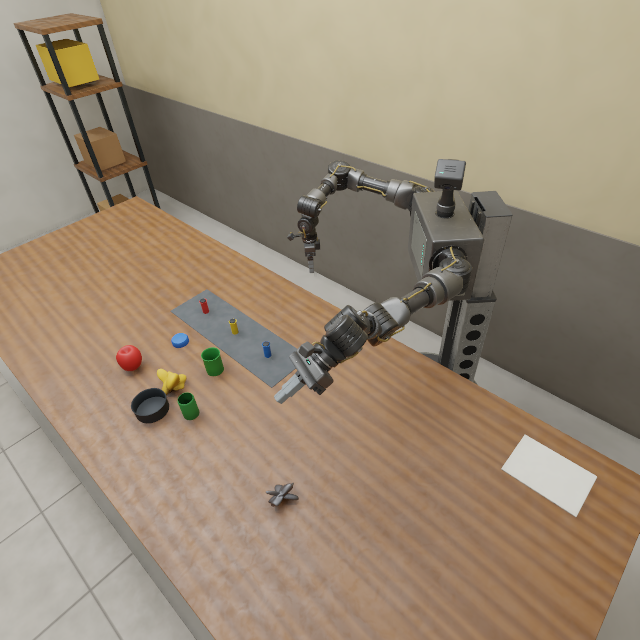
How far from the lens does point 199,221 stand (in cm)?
416.7

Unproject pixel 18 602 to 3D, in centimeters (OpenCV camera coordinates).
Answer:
(-125.0, 117.1, 188.2)

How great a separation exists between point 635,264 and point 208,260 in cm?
190.7

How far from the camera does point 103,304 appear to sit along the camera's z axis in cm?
205.1

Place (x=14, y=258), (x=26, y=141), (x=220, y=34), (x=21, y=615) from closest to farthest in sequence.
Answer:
1. (x=21, y=615)
2. (x=14, y=258)
3. (x=220, y=34)
4. (x=26, y=141)

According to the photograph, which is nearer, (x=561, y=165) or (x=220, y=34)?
(x=561, y=165)

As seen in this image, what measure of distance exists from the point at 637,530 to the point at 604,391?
1248mm

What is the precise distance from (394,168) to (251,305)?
120.0 centimetres

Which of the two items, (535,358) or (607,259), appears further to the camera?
(535,358)

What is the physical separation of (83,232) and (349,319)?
212.2 centimetres

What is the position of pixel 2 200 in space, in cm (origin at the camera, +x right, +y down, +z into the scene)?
(-265.6, -100.0, 379.8)

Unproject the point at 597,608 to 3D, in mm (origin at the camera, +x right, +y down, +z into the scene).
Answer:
(667, 694, 1092)

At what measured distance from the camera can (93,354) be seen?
5.962 ft

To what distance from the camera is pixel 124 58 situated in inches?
153.54

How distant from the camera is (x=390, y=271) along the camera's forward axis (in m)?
2.921

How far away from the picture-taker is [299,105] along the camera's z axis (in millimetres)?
2792

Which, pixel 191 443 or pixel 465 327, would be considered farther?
pixel 465 327

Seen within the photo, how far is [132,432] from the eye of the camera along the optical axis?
1532mm

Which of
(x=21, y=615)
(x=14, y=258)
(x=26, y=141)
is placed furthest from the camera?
(x=26, y=141)

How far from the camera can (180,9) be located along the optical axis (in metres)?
3.081

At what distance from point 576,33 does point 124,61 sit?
12.024 ft

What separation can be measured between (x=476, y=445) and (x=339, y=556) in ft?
1.797

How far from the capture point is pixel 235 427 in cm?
152.7
